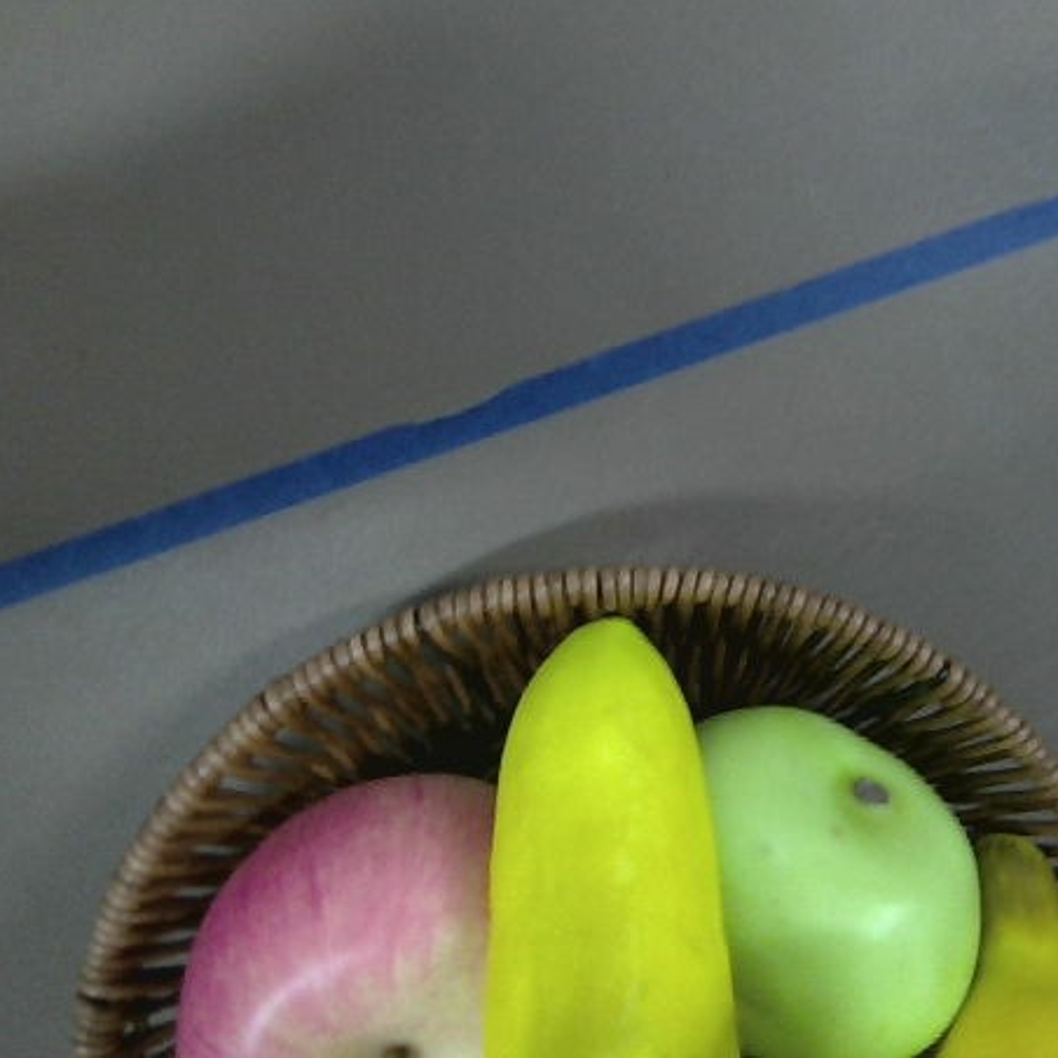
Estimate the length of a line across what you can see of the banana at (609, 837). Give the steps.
Real size ≈ 3.8 cm
Opposite edges: (495, 837), (712, 837)
Apparent size = 712 − 495 = 217 px
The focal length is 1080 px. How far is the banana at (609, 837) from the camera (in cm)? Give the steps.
Distance from the camera = focal length × real size / apparent size = 1080 × 3.8 / 217 = 18.9 cm
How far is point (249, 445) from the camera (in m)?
0.249
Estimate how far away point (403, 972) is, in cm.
18.6
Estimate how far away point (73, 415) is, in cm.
24.6
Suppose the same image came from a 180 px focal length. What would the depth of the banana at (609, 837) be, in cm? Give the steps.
Distance from the camera = focal length × real size / apparent size = 180 × 3.8 / 217 = 3.2 cm
